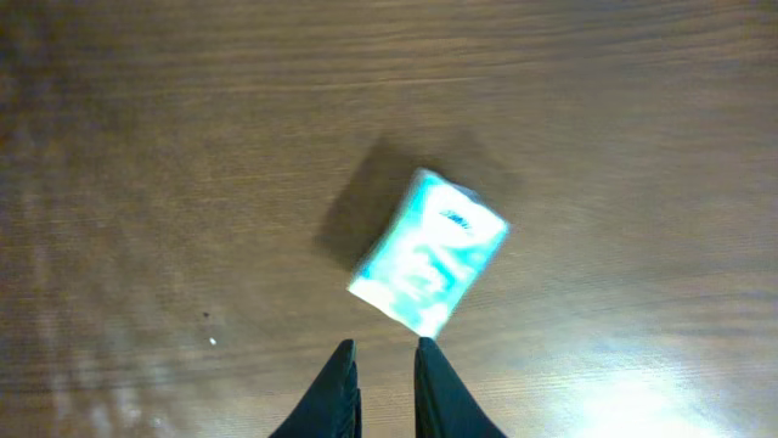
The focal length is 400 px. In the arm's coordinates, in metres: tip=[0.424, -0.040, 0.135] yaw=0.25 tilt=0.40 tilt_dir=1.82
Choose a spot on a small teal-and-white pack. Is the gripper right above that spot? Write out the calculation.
Small teal-and-white pack: pixel (426, 262)
Going straight down, the gripper lands at: (387, 274)
Offset right in the picture ≈ 0.019 m
Offset up in the picture ≈ 0.006 m
Picture right, in the arm's axes = (cos(yaw), sin(yaw)) = (cos(0.25), sin(0.25)) = (0.969, 0.247)
Picture up, in the arm's axes = (-sin(yaw), cos(yaw)) = (-0.247, 0.969)
Move = offset right × picture right + offset up × picture up = 0.019 × (0.969, 0.247) + 0.006 × (-0.247, 0.969) = (0.017, 0.011) m
Goal = tip + move = (0.424, -0.040) + (0.017, 0.011) = (0.441, -0.029) m
Length of the move = √(0.017² + 0.011²) = 0.02025 m
Lined up (within 0.02 m)? 0.02025 ≥ 0.02, so no
